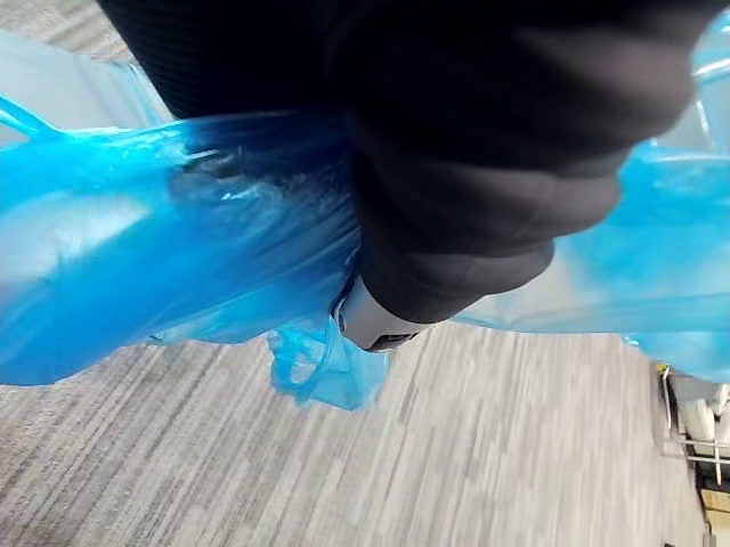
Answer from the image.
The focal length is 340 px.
Measured from the camera, the closer of the surface at 480,527 and the surface at 268,471 is the surface at 268,471.
The z-distance from the camera to the surface at 302,417 is 74 cm.
Comparing how far the surface at 508,456 and the surface at 106,462 are from the camera, the nearer is the surface at 106,462.
Seen from the camera, the surface at 464,375 lies at a depth of 114 cm.
As the crow flies, the surface at 268,471 to the surface at 106,462 is 27 cm.
The camera sees the surface at 514,424 at a depth of 133 cm.
